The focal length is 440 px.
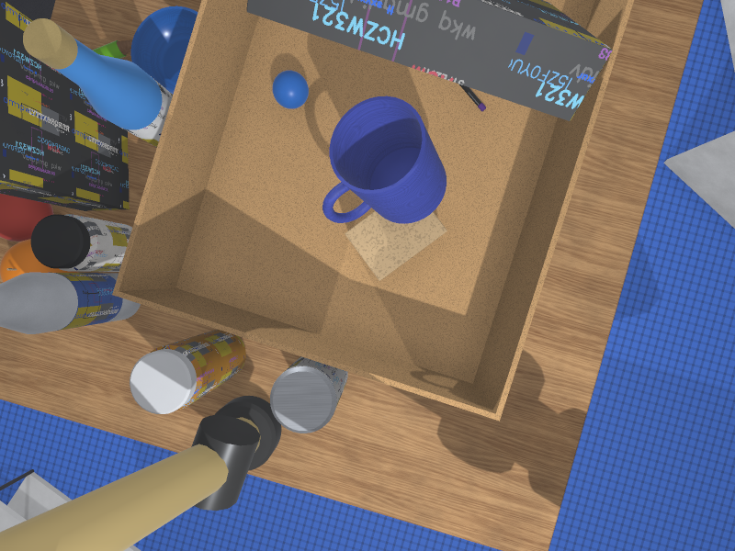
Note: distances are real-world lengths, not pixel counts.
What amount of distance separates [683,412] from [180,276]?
1.323 metres

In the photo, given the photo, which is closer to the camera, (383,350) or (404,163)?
(404,163)

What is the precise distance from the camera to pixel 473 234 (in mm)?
537

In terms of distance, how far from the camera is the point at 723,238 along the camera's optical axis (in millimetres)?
1192

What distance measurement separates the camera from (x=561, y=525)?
3.985ft

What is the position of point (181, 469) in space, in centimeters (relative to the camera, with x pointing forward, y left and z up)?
(37.7, 16.0, -16.7)

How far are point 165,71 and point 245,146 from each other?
140mm

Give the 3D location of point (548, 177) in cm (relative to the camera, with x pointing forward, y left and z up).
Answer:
(49.0, -20.2, 10.9)

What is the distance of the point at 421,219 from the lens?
1.549ft

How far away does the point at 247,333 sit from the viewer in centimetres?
43.3

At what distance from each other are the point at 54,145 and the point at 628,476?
57.11 inches

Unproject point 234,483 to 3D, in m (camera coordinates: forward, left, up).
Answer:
(0.438, 0.132, -0.207)

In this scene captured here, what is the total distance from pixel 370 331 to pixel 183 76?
343 mm

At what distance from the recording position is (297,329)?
0.535 meters

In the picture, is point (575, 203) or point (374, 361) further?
point (575, 203)

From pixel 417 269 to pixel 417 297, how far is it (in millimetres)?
34

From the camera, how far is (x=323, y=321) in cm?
54.7

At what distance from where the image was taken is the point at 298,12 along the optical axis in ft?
1.094

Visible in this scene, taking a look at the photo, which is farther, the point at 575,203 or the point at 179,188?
the point at 575,203

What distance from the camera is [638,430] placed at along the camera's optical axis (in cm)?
120.4

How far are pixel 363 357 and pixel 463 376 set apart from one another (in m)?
0.135
